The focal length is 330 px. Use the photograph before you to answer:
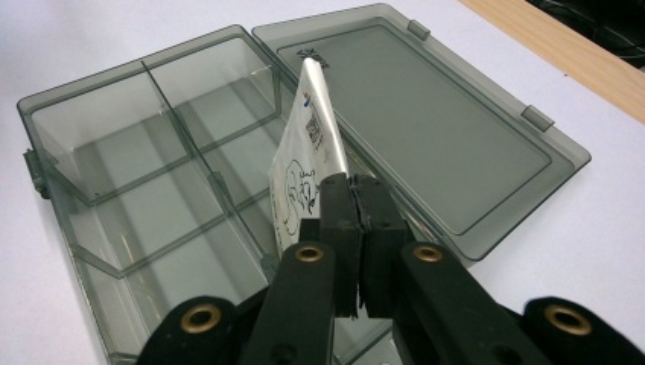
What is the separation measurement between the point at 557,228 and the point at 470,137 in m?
0.074

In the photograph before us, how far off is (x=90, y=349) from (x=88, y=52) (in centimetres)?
21.6

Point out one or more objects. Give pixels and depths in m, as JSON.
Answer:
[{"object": "lid", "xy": [426, 128], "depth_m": 0.222}, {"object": "card", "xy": [305, 169], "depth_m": 0.132}]

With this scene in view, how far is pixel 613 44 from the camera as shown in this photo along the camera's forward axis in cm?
129.9

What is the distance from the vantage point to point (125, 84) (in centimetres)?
19.3

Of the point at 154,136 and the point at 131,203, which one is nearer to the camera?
the point at 131,203

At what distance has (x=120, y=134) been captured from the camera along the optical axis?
212 millimetres

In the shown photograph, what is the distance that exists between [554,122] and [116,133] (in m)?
0.288

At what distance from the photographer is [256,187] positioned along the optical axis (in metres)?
0.196

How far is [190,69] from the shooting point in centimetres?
21.2

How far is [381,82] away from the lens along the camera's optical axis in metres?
0.242

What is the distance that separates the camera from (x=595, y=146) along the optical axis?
0.738ft

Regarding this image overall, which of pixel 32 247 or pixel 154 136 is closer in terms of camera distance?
pixel 32 247

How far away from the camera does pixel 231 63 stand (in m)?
0.227

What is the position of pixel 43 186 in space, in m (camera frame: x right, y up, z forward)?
(-0.134, -0.002, 0.158)

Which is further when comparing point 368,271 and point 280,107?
point 280,107

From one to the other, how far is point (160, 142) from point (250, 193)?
0.071 m

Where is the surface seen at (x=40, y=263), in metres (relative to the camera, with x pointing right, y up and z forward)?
(-0.144, -0.042, 0.168)
